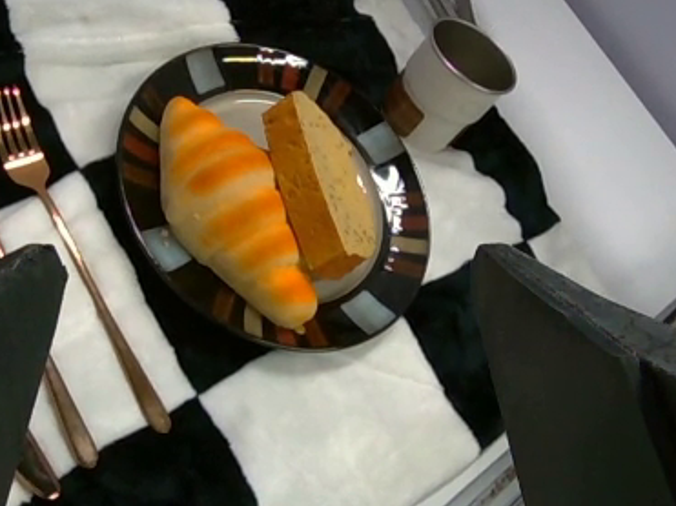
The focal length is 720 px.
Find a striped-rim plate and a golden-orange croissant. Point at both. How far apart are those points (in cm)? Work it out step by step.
Striped-rim plate: at (226, 75), depth ≈ 49.0 cm
Golden-orange croissant: at (219, 197), depth ≈ 39.6 cm
Gap across the image ≈ 8.2 cm
Depth gap = 49.0 - 39.6 = 9.4 cm
Straight-line distance = √(gap across the image² + depth gap²) = √(8.2² + 9.4²) = 12.5 cm
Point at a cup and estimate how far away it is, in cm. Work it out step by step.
Position in the image: (454, 79)
Edges: (415, 53), (474, 120)
Apparent size = √((474 - 415)² + (120 - 53)²) = 89 px
True size ≈ 6.7 cm
Depth = focal length × true size / apparent size = 720 × 6.7 / 89 = 54.2 cm
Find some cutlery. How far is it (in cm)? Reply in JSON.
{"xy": [24, 162], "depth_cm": 40.3}
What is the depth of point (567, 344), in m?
0.098
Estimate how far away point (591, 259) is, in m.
0.615
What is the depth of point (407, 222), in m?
0.498
